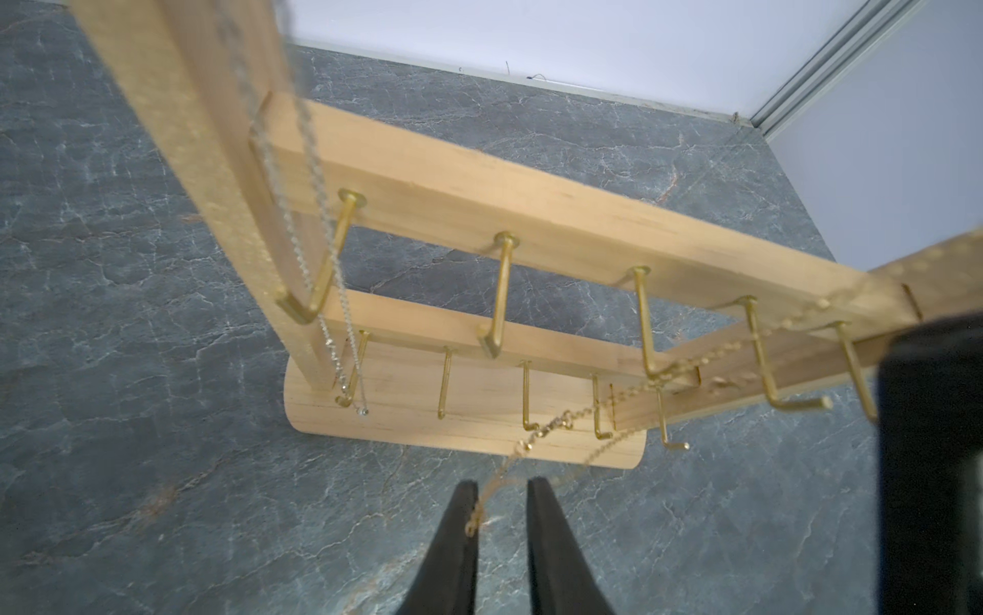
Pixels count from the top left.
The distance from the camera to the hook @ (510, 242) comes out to 0.091 meters.
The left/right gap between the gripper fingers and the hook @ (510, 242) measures 0.004 meters right.
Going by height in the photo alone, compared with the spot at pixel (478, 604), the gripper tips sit higher.
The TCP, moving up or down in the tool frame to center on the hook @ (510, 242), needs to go 0.060 meters up.
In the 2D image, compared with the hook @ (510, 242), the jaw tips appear lower.
